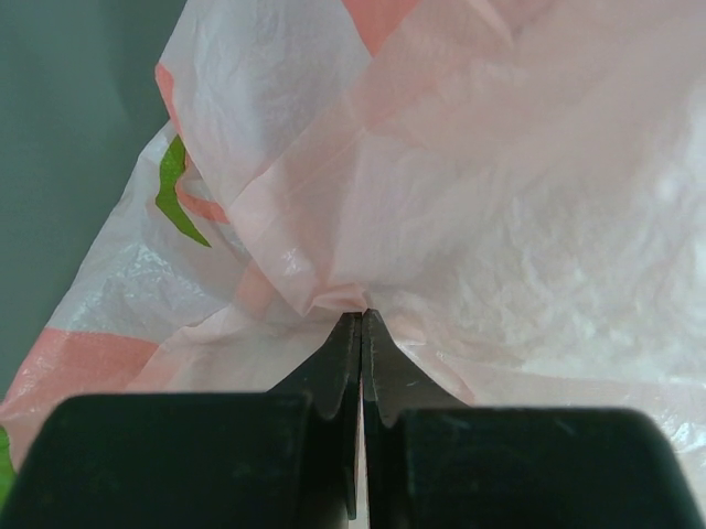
Find the distance between point (616, 388) and the camera. Answer in a sentence.

The distance from the camera to point (616, 388) comes out to 0.152 metres.

What's the distance from my viewpoint to point (350, 328)? Tell me briefly.

The camera sees point (350, 328) at a depth of 0.123 metres.

Please tell me the depth of point (175, 58) as seen from the camera. Tell me briefly.

Point (175, 58) appears at a camera distance of 0.122 metres.

Depth reading at point (276, 300)? Tell me briefly.

Point (276, 300) lies at roughly 0.143 metres from the camera.

